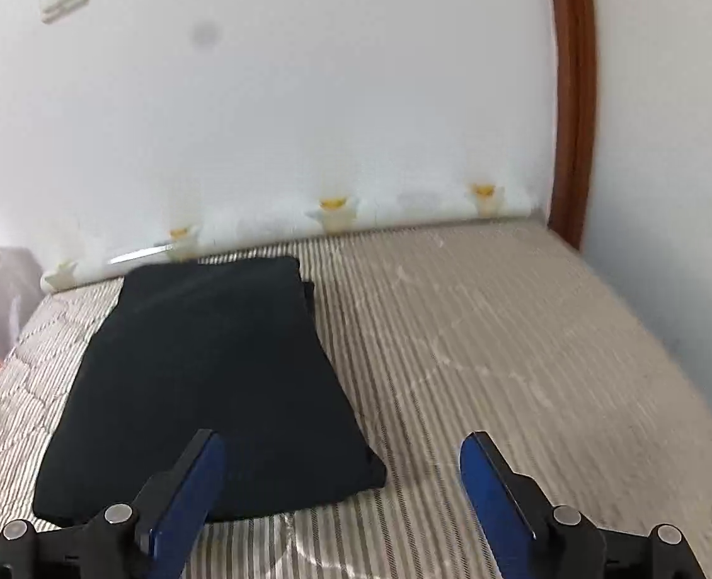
depth from camera for the spot at [528, 282]
Use cm. No need to be exact. Answer in JSON. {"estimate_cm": 47}
Given the spot at [184, 275] and the spot at [601, 245], return the one closer to the camera. Answer in JSON. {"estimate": "spot at [184, 275]"}
Seen from the camera, which is farther off, the spot at [608, 121] or the spot at [56, 254]? Answer in JSON. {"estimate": "spot at [56, 254]"}
Give me the range from the camera to the spot at [114, 226]. Use cm. No need to be exact. Answer in JSON. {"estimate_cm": 59}
depth of the spot at [329, 251]
Use cm. No need to be exact. Answer in JSON. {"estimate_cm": 57}
Find the real distance, not the image one, between the spot at [56, 254] and the spot at [329, 251]. Use cm. No need to be exact. Answer in JSON. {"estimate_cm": 54}
